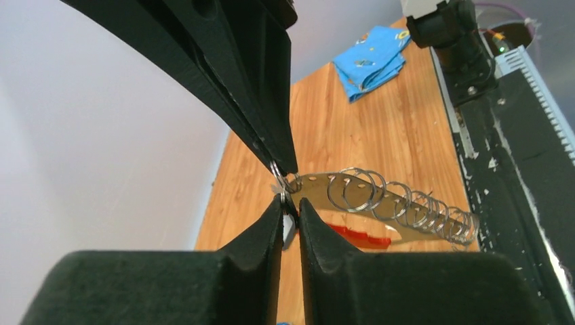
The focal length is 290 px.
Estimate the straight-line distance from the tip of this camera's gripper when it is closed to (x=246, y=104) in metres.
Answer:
0.054

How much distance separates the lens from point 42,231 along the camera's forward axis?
618 millimetres

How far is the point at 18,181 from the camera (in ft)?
2.011

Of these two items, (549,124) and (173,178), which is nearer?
(549,124)

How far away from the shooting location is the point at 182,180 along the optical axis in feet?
2.975

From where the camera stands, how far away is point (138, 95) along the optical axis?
881 millimetres

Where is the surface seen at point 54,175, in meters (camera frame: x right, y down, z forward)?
(-0.545, 0.023, 0.662)

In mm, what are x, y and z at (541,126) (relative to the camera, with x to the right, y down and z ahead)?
(333, -53, 387)

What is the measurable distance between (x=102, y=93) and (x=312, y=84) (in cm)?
58.7

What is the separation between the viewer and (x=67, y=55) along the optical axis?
76.0cm

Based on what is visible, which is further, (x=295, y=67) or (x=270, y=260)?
(x=295, y=67)

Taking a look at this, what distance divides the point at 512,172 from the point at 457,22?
23.2 cm

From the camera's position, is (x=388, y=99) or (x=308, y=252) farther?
(x=388, y=99)

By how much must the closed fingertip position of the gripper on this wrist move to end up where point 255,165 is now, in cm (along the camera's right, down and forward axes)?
(-10.6, -1.8, 69.2)

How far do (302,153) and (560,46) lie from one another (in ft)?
1.629

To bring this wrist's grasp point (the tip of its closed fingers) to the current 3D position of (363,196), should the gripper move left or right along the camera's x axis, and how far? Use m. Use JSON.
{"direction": "right", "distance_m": 0.040}

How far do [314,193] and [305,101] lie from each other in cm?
70.6

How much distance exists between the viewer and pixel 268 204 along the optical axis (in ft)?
2.337

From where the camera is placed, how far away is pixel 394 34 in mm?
695

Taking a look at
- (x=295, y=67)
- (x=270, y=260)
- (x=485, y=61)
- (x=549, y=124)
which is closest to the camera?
(x=270, y=260)

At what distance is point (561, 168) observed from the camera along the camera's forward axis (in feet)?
1.147

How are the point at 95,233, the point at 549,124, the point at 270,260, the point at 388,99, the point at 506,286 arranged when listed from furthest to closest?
the point at 95,233 → the point at 388,99 → the point at 549,124 → the point at 270,260 → the point at 506,286

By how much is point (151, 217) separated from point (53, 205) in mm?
219

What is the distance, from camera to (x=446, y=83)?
52.4 cm

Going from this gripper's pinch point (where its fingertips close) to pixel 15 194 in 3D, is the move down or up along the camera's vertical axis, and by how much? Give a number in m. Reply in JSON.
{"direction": "down", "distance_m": 0.042}

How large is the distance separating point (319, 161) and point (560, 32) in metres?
0.452

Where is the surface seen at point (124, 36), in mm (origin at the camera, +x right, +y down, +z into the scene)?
(-65, -50, 112)
